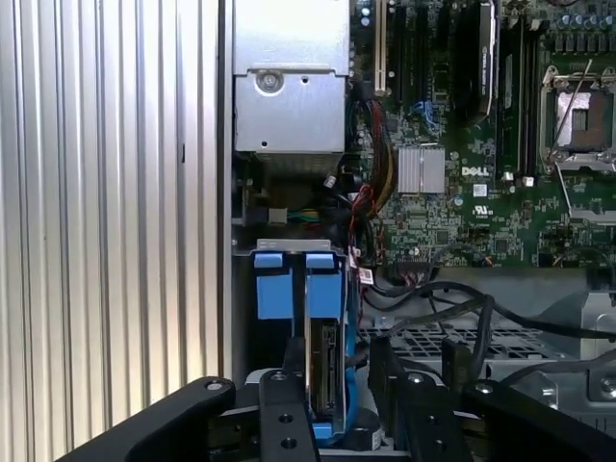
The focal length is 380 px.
Input: Judge whether the spot at 19,106 lies more than 0.23 m away from the camera. (yes/no)
Output: Yes
Input: What depth does the camera see the disk @ 327,372 at (m)? Just the number.
Output: 0.237
Input: How far into the scene is the spot at 165,295, counting from the camera (m)? Just the number.
Output: 0.383
Input: How much distance separates the camera from the spot at 482,380 (m)? Just the number.
Output: 0.115
